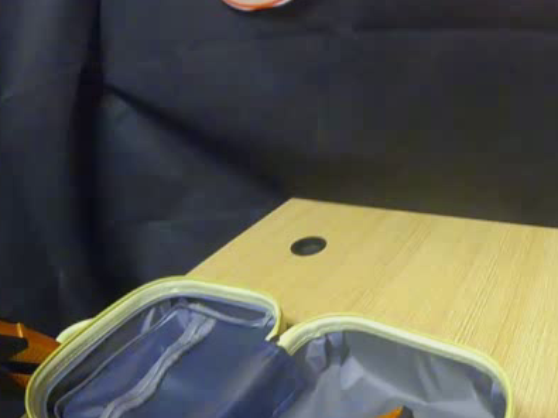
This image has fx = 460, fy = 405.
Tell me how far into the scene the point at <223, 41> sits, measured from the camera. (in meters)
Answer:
It's 0.679 meters away.
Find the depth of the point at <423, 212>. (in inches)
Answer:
25.6 inches from the camera.
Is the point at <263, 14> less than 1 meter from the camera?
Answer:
Yes
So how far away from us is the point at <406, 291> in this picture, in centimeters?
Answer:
Estimated at 51.7 centimeters.
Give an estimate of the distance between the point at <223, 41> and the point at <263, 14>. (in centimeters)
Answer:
About 9.7 centimeters apart.
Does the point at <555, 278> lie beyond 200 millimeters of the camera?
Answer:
Yes
